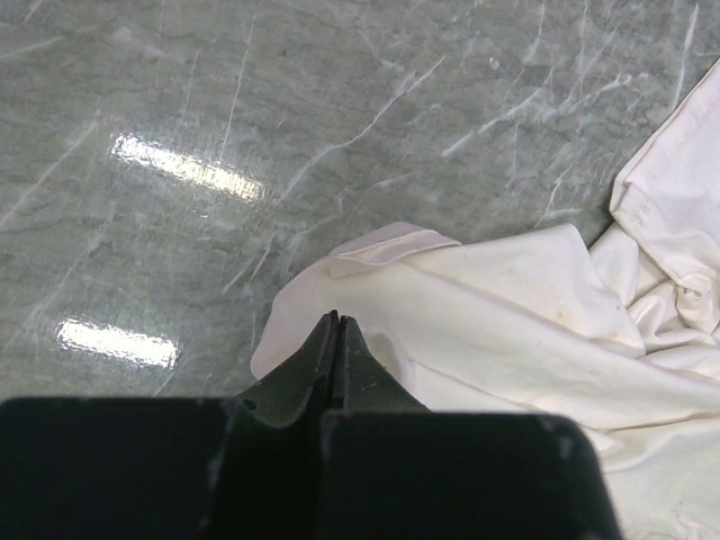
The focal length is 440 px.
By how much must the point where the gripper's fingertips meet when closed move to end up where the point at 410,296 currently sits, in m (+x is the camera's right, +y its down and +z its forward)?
(0.034, -0.005, 0.088)

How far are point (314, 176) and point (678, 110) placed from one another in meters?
0.27

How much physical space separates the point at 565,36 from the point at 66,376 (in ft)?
1.15

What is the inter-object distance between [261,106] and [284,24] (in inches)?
1.78

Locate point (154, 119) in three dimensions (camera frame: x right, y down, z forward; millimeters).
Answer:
(-102, -76, 218)

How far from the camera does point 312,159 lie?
0.24m

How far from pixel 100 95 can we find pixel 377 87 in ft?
0.47

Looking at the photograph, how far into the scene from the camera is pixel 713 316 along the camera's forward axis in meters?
0.31

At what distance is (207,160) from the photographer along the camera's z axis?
0.23m

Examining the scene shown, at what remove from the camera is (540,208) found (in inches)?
11.29

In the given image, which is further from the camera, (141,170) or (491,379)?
(491,379)

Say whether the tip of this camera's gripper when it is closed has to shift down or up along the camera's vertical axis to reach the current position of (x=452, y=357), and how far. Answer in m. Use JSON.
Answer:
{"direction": "down", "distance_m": 0.030}

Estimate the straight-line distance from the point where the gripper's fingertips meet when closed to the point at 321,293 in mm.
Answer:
85

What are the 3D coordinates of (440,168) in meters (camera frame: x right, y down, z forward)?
(0.049, -0.063, 0.264)

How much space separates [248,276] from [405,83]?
5.58 inches

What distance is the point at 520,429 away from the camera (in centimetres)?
3.3

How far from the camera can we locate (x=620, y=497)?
0.31 meters

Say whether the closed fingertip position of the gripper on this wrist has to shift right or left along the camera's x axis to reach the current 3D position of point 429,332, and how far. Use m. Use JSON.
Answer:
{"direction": "right", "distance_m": 0.045}

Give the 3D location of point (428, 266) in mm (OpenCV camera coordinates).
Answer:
(38, -4, 240)

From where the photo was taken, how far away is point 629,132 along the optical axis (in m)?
0.30

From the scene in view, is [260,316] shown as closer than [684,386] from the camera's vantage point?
Yes

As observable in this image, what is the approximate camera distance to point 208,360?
23.6 cm

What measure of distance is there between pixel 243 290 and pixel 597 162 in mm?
247

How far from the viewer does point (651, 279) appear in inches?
12.04

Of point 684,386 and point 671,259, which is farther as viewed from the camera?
point 671,259

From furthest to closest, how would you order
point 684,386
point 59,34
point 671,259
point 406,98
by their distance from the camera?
point 671,259
point 684,386
point 406,98
point 59,34

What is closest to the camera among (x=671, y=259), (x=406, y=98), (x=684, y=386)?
(x=406, y=98)
